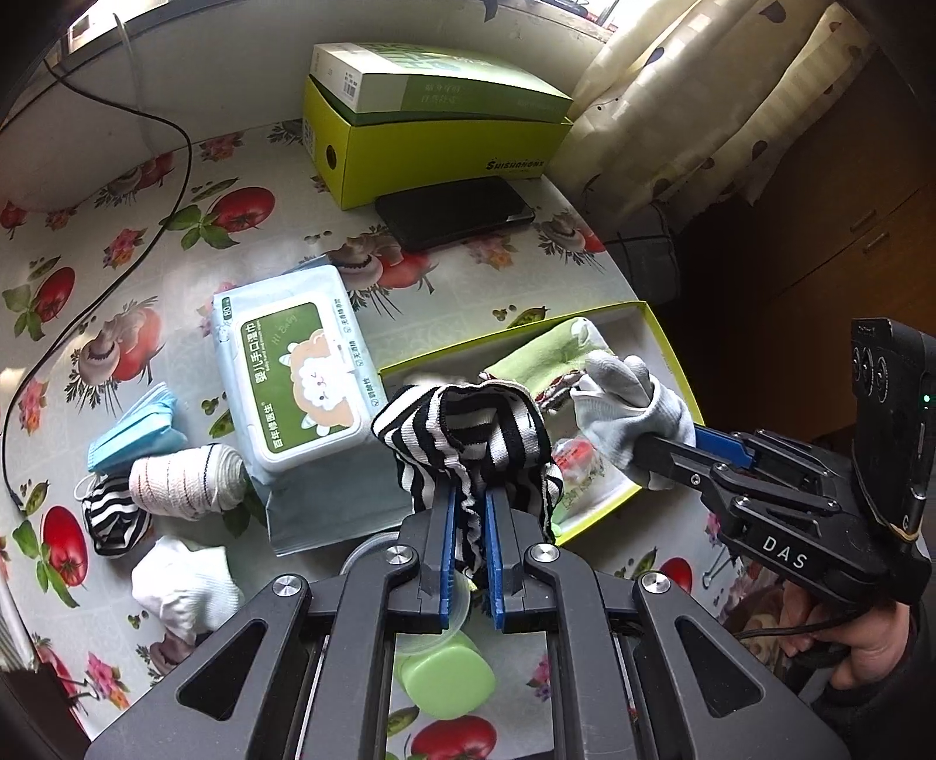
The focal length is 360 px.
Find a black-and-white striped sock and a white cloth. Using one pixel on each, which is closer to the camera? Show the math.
Black-and-white striped sock: pixel (469, 439), depth ≈ 10.8 cm
White cloth: pixel (619, 402), depth ≈ 17.1 cm
Comparison: 10.8 < 17.1
Closer to the camera: black-and-white striped sock
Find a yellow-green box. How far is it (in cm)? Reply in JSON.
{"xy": [368, 162], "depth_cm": 26.0}
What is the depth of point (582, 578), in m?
0.069
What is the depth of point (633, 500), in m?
0.292
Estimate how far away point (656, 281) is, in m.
0.678
